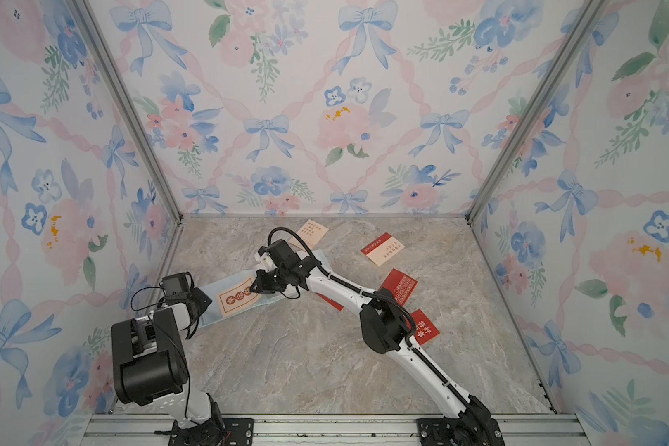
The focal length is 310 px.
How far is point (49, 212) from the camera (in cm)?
63.1
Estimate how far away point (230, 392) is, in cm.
82.0
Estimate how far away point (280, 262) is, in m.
0.837
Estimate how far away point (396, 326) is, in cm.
69.1
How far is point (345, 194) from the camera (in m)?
1.196
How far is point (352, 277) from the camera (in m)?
1.053
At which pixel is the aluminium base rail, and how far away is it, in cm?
(94, 436), 76.5 cm
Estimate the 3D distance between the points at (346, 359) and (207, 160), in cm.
79.3
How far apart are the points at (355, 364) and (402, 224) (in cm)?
59.7
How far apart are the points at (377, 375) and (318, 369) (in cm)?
16.3
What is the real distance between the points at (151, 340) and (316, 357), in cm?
48.9
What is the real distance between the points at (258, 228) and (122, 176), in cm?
47.6
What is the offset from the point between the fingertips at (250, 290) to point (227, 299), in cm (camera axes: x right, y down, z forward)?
-7.4, 3.0, 0.5
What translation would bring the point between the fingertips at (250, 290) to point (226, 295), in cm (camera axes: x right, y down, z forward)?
-7.7, 1.9, 1.3
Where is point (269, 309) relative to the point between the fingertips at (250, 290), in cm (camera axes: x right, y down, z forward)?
6.3, 6.1, -1.1
